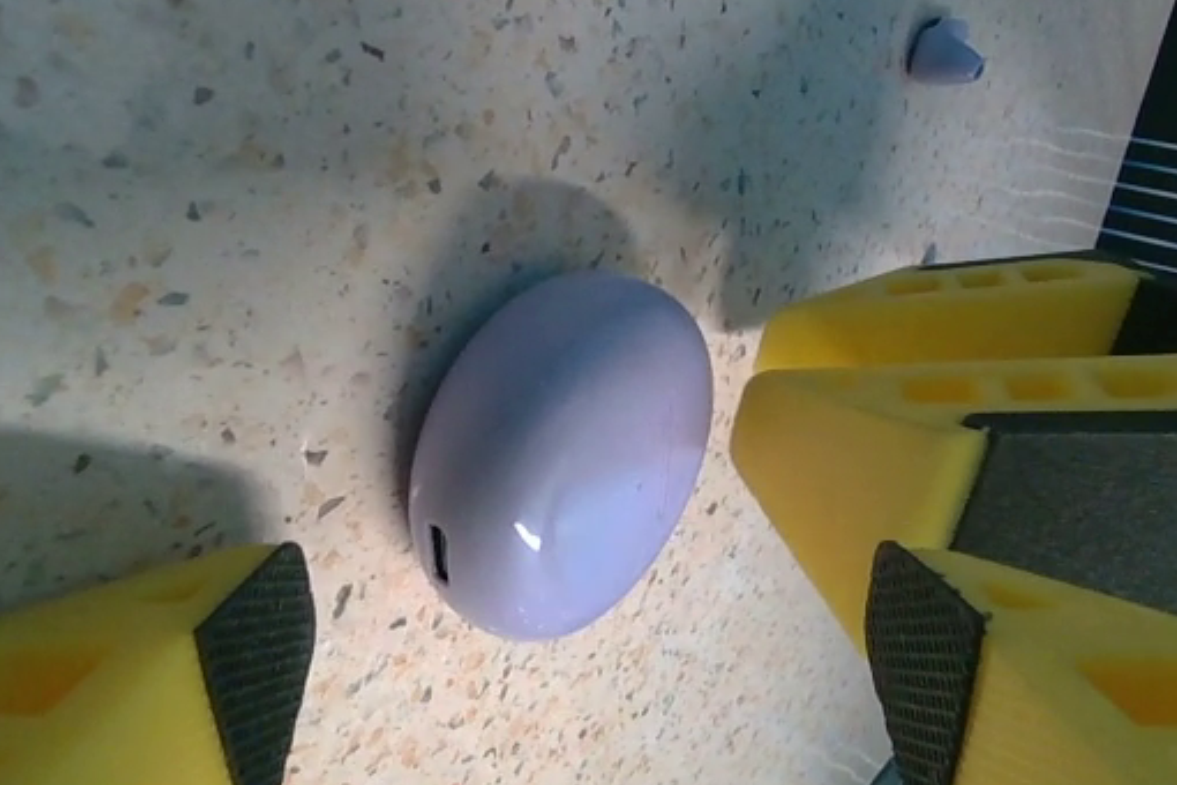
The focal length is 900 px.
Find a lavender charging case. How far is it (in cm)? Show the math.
Position in the image: (559, 455)
Opposite edges: (473, 625), (644, 282)
Size in pixels = sqrt((644 - 473)^2 + (625 - 282)^2) = 383 px
True size: about 4.7 cm
Depth = focal length * true size / size in pixels = 900 * 4.7 / 383 = 11.0 cm
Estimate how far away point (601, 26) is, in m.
0.119
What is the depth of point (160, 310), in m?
0.079
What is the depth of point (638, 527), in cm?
11.7
